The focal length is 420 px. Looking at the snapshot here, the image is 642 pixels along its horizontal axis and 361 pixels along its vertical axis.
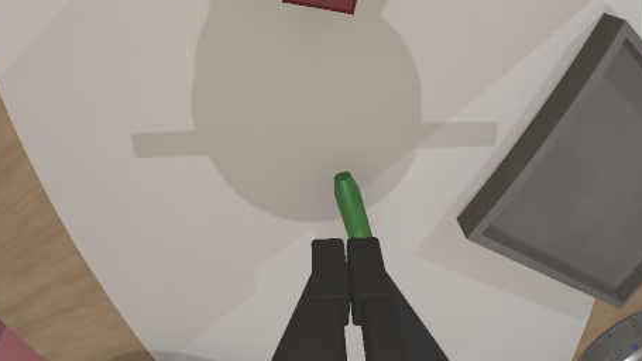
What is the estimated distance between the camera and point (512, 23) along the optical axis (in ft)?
0.437

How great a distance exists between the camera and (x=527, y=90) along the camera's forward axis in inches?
5.79

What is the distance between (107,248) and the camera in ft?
0.586

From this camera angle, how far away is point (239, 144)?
0.154 metres

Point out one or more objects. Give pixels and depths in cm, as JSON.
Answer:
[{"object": "tray", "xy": [601, 174], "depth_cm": 16.5}, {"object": "plug", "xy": [352, 206], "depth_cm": 15.9}, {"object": "can", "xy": [627, 358], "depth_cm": 21.3}]

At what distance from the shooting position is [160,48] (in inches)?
5.26

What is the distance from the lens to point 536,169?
16.2cm

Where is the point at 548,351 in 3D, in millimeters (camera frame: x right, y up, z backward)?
(156, -120, -243)

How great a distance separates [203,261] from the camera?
0.184m

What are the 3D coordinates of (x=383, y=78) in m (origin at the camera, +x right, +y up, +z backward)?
(0.022, 0.036, -0.143)

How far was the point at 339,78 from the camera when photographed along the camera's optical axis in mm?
143
